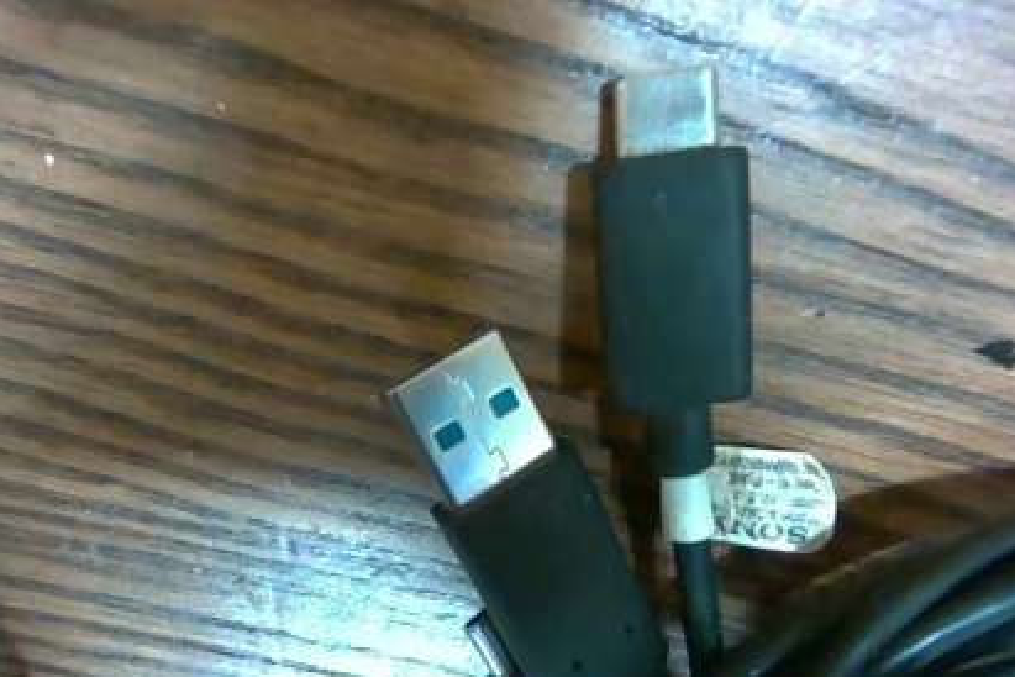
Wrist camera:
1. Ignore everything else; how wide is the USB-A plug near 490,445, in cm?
approximately 1.2 cm
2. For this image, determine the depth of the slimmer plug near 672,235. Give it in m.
approximately 0.069 m
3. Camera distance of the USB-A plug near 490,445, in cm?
approximately 7.6 cm
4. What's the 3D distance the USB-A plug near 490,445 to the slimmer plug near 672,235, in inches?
approximately 1.0 in
